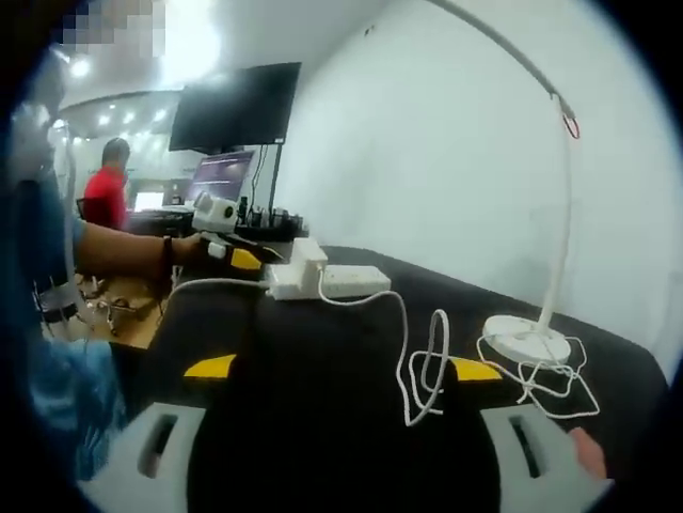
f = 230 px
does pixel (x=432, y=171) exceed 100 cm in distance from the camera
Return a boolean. False
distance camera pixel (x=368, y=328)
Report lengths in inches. 9.9 in.
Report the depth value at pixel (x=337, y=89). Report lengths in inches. 52.4 in.
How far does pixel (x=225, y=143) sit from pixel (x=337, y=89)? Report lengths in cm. 110.9 cm.
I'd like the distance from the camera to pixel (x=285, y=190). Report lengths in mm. 2202 mm.
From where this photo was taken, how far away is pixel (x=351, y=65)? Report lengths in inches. 46.5 in.
